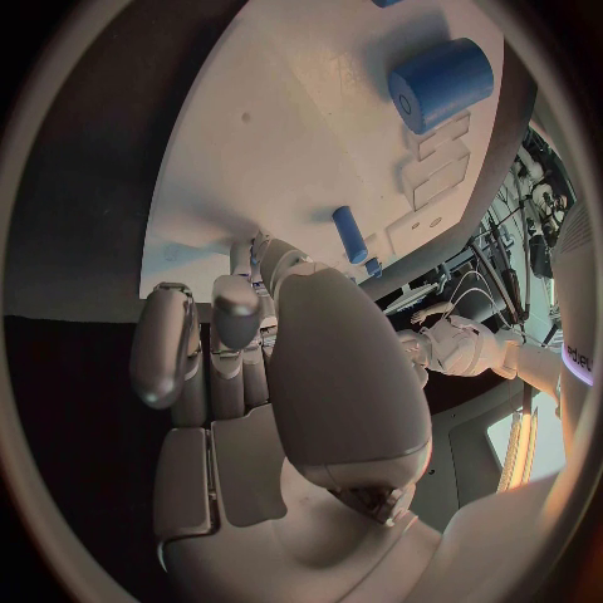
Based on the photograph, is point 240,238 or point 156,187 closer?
point 156,187

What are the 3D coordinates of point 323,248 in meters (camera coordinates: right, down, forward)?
(0.031, -0.050, 0.195)

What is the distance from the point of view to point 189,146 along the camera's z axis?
2.44 inches

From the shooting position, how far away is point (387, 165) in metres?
0.11

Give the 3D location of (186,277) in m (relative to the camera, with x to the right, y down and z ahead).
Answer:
(-0.116, -0.020, 0.155)

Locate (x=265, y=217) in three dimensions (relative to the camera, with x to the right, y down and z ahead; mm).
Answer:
(-25, -53, 127)

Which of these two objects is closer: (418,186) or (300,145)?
(300,145)

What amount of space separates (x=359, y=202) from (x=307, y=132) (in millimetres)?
85

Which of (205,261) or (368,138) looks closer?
(368,138)

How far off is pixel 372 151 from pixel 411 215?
0.12 m

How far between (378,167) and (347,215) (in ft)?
0.14

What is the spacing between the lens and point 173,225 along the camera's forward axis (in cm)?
9.6

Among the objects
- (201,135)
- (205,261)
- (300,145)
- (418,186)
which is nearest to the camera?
(201,135)

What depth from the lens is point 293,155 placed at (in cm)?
8.9

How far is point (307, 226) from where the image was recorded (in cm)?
15.3

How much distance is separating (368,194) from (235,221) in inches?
4.66

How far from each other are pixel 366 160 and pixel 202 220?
125 millimetres

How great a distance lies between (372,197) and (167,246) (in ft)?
0.62

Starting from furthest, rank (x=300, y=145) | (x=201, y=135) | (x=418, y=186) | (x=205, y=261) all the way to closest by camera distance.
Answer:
(x=205, y=261) > (x=418, y=186) > (x=300, y=145) > (x=201, y=135)

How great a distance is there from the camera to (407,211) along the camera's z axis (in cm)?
17.7

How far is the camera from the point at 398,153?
0.10 meters

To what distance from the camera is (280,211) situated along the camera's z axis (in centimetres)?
12.6

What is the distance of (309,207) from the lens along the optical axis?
133mm
